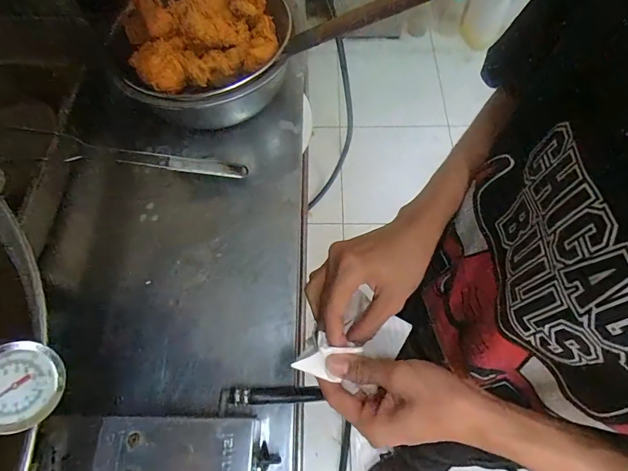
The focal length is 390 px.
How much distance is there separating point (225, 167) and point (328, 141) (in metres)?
0.192

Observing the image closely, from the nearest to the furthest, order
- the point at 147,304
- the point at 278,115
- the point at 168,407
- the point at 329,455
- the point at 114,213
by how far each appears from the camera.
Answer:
the point at 168,407, the point at 147,304, the point at 114,213, the point at 278,115, the point at 329,455

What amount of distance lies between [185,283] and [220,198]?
17.4 cm

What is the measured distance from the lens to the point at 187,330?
59.7cm

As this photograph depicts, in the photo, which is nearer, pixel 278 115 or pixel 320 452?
pixel 278 115

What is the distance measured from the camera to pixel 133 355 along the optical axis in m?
0.573

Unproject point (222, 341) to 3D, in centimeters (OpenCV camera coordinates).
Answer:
(-13.8, 15.7, 59.2)

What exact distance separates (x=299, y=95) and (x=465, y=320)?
19.96 inches

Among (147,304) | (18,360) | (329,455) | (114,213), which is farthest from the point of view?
(329,455)

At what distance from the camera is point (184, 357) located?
1.896ft

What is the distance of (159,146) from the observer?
714 millimetres

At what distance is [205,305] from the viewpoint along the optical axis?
2.025 feet

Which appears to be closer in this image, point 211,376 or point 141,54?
point 211,376

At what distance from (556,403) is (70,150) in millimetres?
697

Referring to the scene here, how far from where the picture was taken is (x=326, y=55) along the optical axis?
25.11 inches

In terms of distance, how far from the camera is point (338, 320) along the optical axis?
0.322m

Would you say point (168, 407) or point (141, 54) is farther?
point (141, 54)

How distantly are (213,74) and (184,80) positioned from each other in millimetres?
49

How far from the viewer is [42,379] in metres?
0.265

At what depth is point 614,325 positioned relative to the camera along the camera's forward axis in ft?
0.702

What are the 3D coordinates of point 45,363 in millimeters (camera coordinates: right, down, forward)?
(-182, 86, 268)

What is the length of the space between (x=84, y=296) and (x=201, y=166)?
0.267 metres

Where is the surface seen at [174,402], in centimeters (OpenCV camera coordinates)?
(-18.9, 22.4, 54.1)
